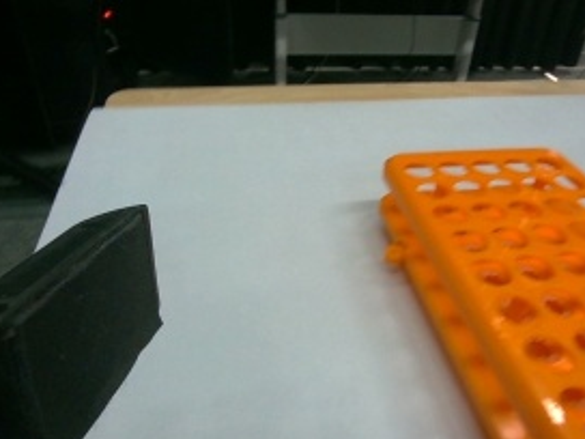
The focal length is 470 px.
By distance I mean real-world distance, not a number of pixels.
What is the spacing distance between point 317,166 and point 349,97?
0.632 ft

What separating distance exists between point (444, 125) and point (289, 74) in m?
1.872

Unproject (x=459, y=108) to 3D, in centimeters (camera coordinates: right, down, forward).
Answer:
(17.4, -11.6, 47.0)

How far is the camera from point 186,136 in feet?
1.329

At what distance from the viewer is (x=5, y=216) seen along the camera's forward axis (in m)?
1.377

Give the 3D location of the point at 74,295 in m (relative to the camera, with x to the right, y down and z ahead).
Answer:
(-0.030, 0.011, 0.069)

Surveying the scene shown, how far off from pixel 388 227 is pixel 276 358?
108 mm

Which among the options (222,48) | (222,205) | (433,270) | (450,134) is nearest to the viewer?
(433,270)

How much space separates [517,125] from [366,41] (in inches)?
57.68

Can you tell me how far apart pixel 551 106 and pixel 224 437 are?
47.2 cm

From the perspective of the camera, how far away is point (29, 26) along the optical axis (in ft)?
4.133

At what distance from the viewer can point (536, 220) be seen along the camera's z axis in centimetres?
23.8

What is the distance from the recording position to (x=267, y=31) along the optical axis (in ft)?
7.199

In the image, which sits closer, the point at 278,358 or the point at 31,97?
the point at 278,358

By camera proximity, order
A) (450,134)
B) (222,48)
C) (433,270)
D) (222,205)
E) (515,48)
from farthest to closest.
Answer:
(515,48), (222,48), (450,134), (222,205), (433,270)

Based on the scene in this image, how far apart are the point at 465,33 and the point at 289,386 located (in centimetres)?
186.4

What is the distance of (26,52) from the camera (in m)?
1.279

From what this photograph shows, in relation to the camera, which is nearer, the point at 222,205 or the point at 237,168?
the point at 222,205

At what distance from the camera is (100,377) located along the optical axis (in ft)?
0.244

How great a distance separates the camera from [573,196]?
0.839ft

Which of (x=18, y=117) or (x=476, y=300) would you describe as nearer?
(x=476, y=300)

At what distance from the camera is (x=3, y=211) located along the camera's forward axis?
1393mm

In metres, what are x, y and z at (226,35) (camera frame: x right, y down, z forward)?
(-0.221, -0.633, 1.617)
